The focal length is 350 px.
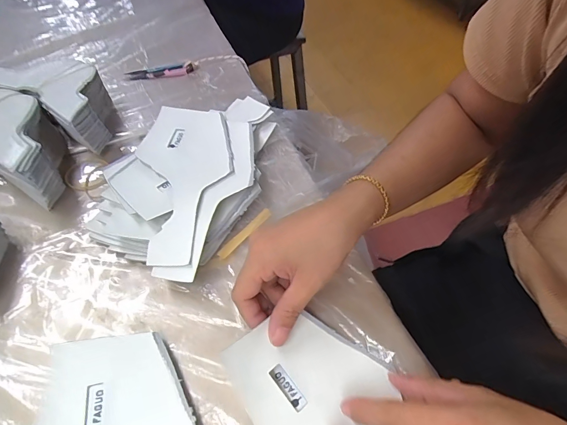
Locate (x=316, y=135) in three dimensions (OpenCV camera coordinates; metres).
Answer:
(0.048, -0.112, 0.515)

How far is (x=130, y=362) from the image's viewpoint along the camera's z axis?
0.27m

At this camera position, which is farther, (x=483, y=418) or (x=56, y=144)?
(x=56, y=144)

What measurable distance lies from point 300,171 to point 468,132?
0.588 ft

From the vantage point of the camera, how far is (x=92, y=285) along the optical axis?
321 mm

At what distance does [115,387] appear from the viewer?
262 millimetres

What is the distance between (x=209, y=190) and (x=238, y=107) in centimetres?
15.6

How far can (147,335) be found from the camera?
0.28 m

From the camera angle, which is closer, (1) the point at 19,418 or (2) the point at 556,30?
(2) the point at 556,30

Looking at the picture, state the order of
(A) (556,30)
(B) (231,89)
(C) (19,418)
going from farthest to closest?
(B) (231,89), (C) (19,418), (A) (556,30)

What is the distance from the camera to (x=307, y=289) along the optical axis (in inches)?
10.63

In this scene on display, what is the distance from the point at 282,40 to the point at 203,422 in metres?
0.99

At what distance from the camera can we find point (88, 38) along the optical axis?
592mm

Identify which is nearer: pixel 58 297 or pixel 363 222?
pixel 363 222

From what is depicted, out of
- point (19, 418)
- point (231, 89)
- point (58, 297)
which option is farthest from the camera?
point (231, 89)

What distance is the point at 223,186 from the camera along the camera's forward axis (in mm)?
362

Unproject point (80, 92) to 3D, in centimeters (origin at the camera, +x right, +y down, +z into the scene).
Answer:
(-23.3, -13.8, 40.6)

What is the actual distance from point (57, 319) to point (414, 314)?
365 millimetres

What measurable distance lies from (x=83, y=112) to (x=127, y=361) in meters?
0.27

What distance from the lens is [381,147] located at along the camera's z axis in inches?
22.32

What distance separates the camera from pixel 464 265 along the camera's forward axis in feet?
1.32

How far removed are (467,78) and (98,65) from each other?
20.40 inches

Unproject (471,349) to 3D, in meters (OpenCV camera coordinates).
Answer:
(0.193, 0.140, 0.363)
